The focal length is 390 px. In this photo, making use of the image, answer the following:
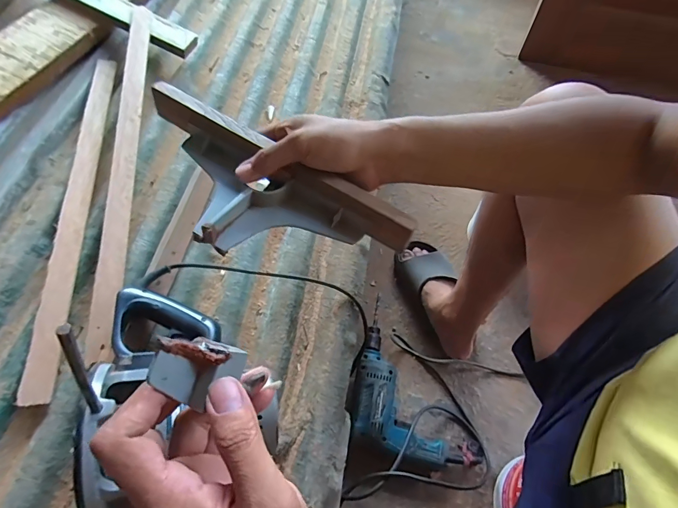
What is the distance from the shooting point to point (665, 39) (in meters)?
1.10

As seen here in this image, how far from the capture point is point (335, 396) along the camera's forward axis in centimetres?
57.7

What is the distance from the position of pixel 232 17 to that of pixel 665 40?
3.958 ft

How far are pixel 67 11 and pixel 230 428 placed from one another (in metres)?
1.00

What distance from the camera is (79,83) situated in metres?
0.81

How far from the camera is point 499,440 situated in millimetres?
721

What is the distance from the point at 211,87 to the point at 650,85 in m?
1.36

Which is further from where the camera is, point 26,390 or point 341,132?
point 26,390

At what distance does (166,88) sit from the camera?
0.40m

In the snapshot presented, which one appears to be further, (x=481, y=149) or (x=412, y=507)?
(x=412, y=507)

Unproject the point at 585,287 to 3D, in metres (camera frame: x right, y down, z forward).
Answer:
(0.299, 0.041, 0.473)

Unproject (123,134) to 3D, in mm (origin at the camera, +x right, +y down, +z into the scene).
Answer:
(-391, -216, 705)

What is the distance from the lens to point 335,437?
1.829ft

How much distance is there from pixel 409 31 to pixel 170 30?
78.6 cm

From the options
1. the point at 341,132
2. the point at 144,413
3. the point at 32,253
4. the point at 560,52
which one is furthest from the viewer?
the point at 560,52

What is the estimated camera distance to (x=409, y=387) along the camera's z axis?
0.77m

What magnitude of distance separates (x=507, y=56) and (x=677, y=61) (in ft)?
1.58

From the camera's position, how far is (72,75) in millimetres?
815

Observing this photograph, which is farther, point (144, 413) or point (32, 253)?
point (32, 253)

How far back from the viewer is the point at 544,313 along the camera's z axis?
1.656ft

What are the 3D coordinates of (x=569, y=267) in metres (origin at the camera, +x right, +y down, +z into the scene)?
(0.284, 0.017, 0.481)

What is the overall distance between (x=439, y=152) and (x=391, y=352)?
0.53 meters

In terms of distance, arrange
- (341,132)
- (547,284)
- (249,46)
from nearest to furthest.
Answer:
(341,132), (547,284), (249,46)
